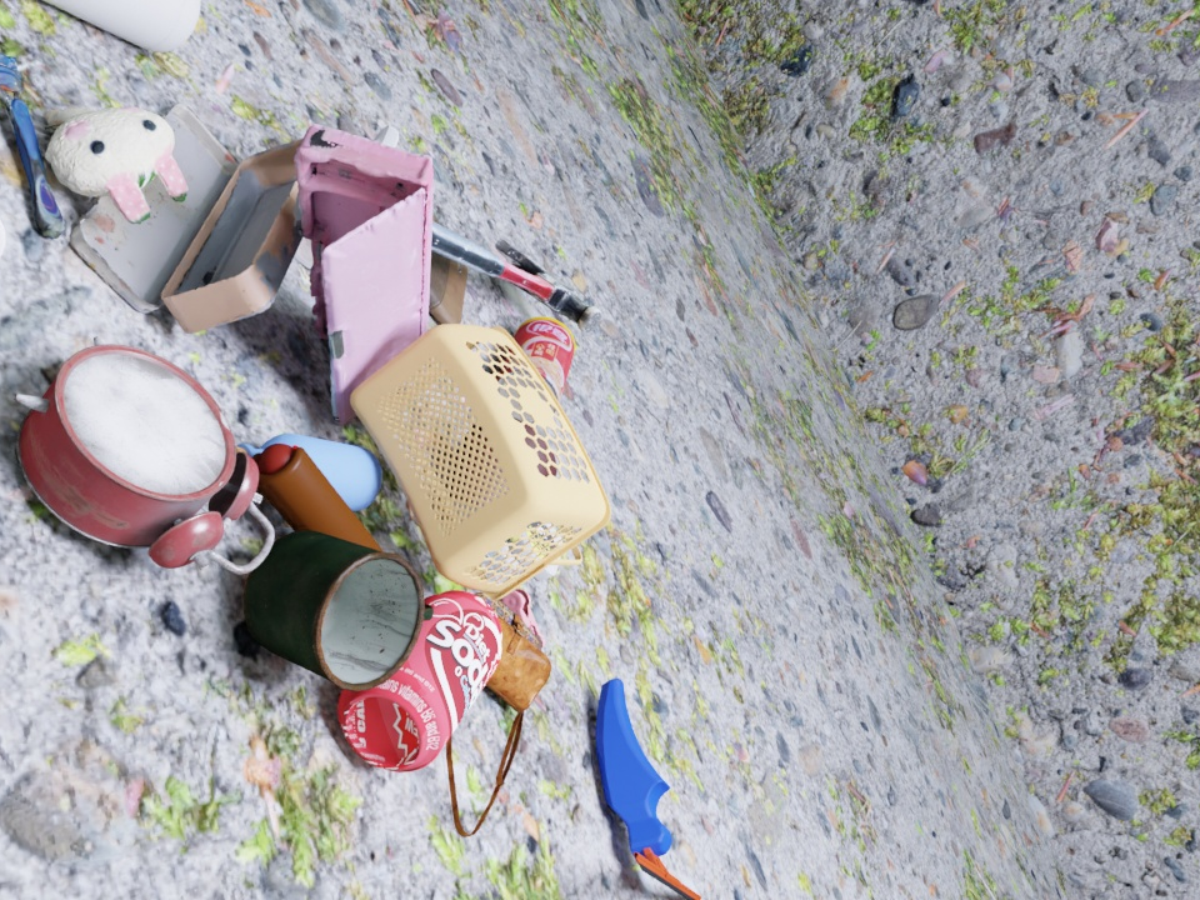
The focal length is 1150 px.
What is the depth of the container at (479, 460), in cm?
87.1
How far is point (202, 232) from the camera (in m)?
0.773
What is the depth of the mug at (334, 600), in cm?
71.9
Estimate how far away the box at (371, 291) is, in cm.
81.5
